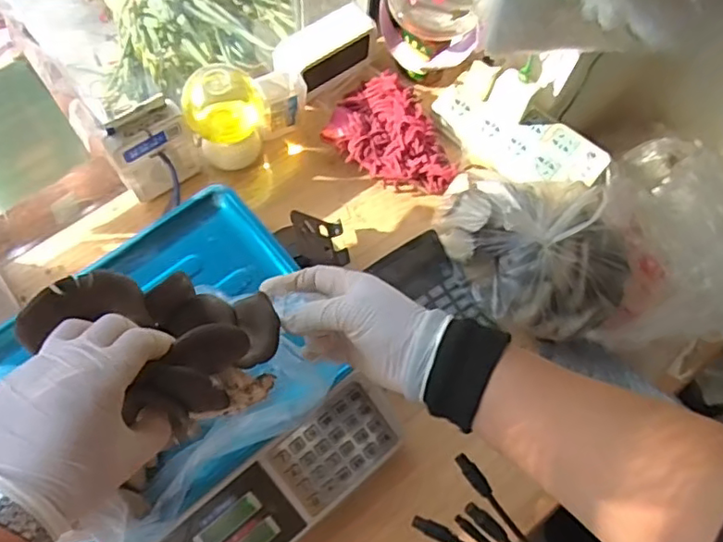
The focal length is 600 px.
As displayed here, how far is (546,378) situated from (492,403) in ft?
0.123

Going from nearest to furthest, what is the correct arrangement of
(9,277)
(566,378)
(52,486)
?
(52,486), (566,378), (9,277)

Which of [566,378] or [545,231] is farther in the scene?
[545,231]

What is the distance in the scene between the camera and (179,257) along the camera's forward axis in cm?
60.6

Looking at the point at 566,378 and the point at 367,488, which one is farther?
the point at 367,488

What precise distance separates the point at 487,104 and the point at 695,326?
0.367 m

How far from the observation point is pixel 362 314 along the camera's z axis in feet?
1.373

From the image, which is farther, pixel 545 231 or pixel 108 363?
pixel 545 231

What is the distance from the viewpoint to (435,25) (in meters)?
0.771

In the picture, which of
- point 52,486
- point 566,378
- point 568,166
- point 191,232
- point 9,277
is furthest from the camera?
point 568,166

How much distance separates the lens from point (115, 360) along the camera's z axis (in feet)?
1.157

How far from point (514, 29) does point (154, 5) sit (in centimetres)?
130.0

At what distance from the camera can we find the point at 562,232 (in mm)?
631

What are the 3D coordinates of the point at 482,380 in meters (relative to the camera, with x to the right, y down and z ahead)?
(0.078, 0.071, 0.390)

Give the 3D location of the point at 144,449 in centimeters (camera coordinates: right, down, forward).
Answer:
(-13.6, 11.3, 37.6)

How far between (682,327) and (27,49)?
112.3 cm

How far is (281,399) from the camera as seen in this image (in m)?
0.512

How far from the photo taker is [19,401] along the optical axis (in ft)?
1.088

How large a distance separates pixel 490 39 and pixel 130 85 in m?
1.344

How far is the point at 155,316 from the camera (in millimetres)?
446

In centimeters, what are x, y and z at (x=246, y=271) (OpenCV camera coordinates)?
(-11.5, 0.0, 60.2)

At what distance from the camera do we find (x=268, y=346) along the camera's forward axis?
443 mm

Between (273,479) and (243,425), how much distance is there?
4.22 inches
